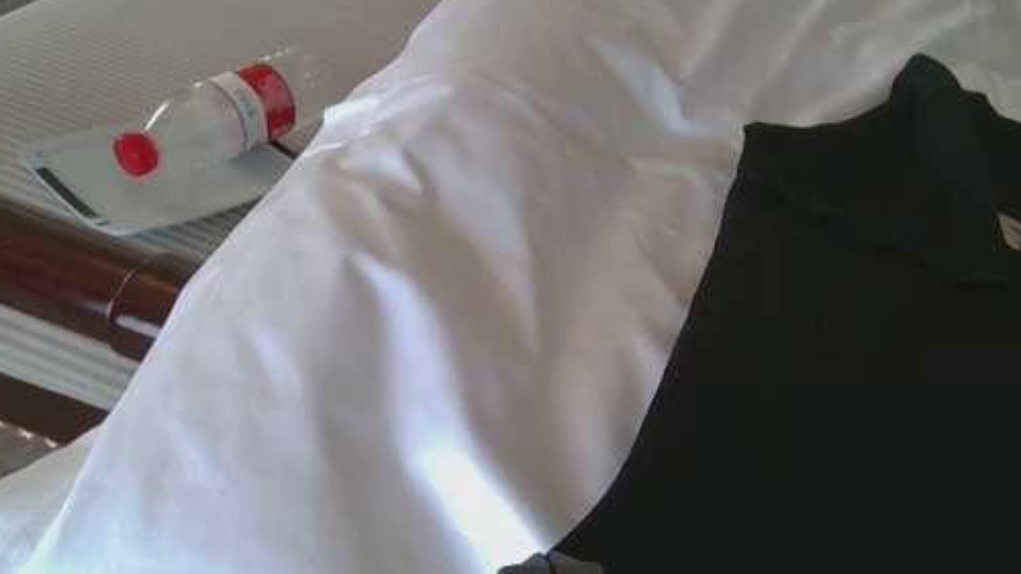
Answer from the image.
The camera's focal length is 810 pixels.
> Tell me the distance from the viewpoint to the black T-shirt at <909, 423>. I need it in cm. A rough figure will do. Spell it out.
Thirty-nine centimetres.
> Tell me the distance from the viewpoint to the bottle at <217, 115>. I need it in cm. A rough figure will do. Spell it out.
Sixty-five centimetres.
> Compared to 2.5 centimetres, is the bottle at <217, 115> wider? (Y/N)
Y.
